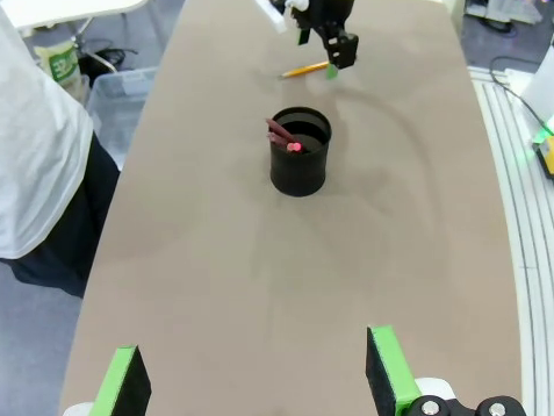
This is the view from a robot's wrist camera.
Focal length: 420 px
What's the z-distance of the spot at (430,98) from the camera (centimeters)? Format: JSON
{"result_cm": 70.4}
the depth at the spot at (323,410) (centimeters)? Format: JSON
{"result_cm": 45.5}
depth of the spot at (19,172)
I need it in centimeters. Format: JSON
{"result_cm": 59.4}
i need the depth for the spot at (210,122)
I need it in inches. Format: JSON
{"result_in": 26.7}
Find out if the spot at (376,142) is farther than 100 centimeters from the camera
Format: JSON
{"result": false}
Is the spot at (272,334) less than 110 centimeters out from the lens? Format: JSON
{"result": true}
